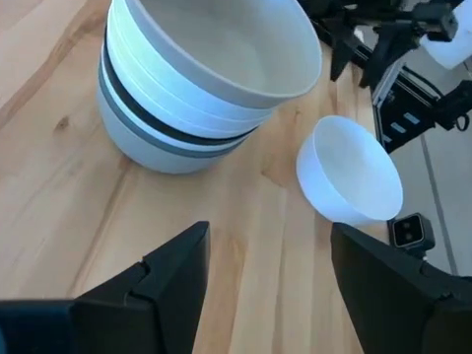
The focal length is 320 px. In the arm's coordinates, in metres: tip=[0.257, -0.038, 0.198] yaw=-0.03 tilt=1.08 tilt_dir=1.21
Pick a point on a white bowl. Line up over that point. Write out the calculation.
White bowl: at (348, 175)
Going straight down, the gripper lands at: (125, 334)
Gap right in the picture ≈ 0.268 m
Gap up in the picture ≈ 0.239 m
Picture right, in the arm's axes = (cos(yaw), sin(yaw)) = (cos(-0.03), sin(-0.03)) = (1.000, -0.030)
Picture up, in the arm's axes = (-sin(yaw), cos(yaw)) = (0.030, 1.000)
Move = gap right × picture right + gap up × picture up = 0.268 × (1.000, -0.030) + 0.239 × (0.030, 1.000) = (0.275, 0.231) m
Goal = tip + move = (0.257, -0.038) + (0.275, 0.231) = (0.532, 0.193) m
Length of the move = √(0.275² + 0.231²) = 0.359 m
Lined up before moving (within 0.02 m)? 0.359 ≥ 0.02, so no
